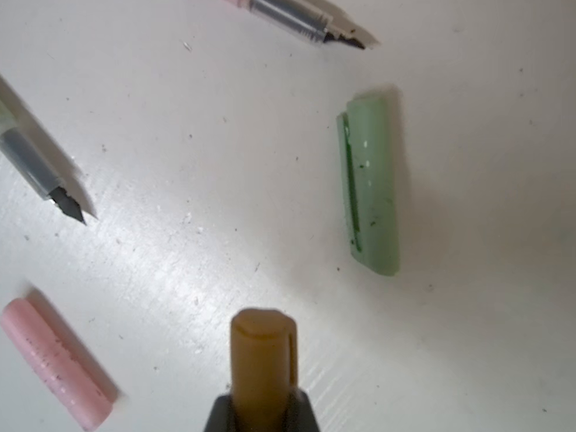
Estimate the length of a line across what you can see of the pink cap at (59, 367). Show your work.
Real span ≈ 5.7 cm
Opposite edges: (6, 306), (104, 420)
Span in pixels = √((104 - 6)² + (420 - 306)²) = 150 px
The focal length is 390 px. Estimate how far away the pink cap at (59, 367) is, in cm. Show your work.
Depth = focal length · real span / span in pixels = 390 · 5.7 / 150 = 14.8 cm
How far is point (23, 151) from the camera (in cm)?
14.3
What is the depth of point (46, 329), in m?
0.16
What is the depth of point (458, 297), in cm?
14.5
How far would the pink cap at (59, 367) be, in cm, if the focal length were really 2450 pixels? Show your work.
Depth = focal length · real span / span in pixels = 2450 · 5.7 / 150 = 93.1 cm
